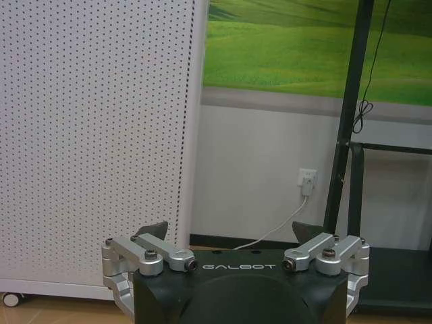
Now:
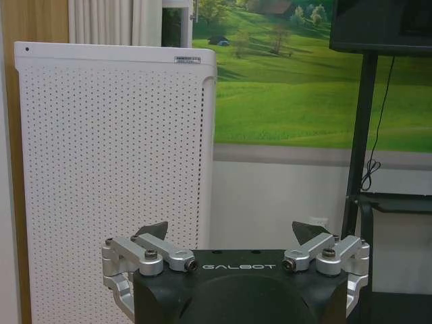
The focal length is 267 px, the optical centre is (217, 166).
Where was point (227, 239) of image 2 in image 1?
[213, 190]
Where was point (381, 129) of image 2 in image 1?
[373, 79]
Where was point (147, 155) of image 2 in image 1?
[131, 55]
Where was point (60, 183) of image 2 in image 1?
[32, 84]
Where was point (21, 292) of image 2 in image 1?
out of view
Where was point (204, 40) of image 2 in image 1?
out of view
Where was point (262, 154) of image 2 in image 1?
[253, 100]
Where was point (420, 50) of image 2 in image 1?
out of view
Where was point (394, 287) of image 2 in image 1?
[379, 243]
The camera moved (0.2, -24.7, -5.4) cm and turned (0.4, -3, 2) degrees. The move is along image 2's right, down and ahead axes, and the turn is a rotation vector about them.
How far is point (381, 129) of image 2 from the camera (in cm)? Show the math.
Same point in image 1: (373, 79)
Lens distortion: small
With the camera's turn undone = (373, 79) rotated by (-0.4, 3, -2) degrees = (389, 72)
Parallax in y = 72 - 129 = -57 px
Pixels from centre = 72 - 166 = -94 px
Depth = (focal length * move down - pixels from centre * move ahead) / parallax = (267 * (-24.7) - (-94) * (-5.4)) / (-57) = (-6594.9 - 507.6) / (-57) = -7102.5 / (-57) = 124.6 cm
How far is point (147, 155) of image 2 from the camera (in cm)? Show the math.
Same point in image 1: (131, 55)
Lens distortion: small
With the camera's turn undone = (131, 55) rotated by (-0.4, 3, -2) degrees = (143, 62)
Parallax in y = 62 - 155 = -93 px
Pixels from centre = 62 - 166 = -104 px
Depth = (focal length * move down - pixels from centre * move ahead) / parallax = (267 * (-24.7) - (-104) * (-5.4)) / (-93) = (-6594.9 - 561.6) / (-93) = -7156.5 / (-93) = 77.0 cm
